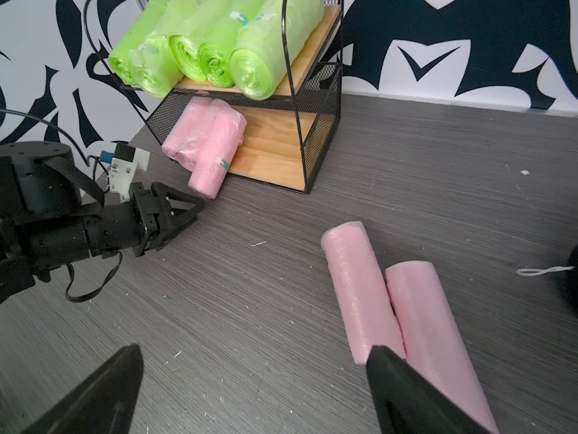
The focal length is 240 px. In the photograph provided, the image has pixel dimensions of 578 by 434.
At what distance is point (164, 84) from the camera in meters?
0.28

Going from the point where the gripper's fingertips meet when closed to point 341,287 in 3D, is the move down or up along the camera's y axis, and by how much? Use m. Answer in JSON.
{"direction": "down", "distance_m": 0.021}

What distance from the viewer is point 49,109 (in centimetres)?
44.0

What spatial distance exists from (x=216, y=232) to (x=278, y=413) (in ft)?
0.78

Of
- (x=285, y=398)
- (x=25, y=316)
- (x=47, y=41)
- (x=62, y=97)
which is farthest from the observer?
(x=62, y=97)

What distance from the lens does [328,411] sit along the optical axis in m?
0.26

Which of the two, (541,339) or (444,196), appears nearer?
(541,339)

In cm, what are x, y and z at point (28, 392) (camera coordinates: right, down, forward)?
(-37.7, 23.7, 30.3)

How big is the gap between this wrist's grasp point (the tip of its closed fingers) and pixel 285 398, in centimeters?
21.6

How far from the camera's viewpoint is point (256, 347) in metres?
0.29

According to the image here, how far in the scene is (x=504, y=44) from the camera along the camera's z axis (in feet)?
1.26

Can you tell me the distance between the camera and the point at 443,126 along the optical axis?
1.358 feet

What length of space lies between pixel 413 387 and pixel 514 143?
0.43 meters

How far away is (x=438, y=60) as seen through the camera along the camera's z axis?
42.6 cm

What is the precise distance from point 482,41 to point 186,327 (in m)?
0.56

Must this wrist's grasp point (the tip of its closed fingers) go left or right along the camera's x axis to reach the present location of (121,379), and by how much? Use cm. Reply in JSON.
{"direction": "left", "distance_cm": 4.2}

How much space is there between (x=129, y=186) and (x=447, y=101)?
0.53 m

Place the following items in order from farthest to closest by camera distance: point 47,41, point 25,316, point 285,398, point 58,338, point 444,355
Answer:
point 47,41
point 25,316
point 58,338
point 285,398
point 444,355

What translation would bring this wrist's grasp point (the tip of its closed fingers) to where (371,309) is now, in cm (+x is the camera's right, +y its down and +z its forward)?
(9.3, 3.5, 16.1)

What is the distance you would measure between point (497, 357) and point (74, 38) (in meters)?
0.81

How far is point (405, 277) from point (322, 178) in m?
0.19

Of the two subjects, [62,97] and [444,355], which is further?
[62,97]

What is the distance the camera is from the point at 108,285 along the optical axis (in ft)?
1.20

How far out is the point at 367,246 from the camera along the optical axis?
0.29 meters

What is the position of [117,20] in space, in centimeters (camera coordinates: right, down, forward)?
(-38.9, -41.5, 50.7)

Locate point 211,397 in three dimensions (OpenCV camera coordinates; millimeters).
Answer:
(-92, 197, 273)

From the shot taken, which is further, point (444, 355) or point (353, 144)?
point (353, 144)
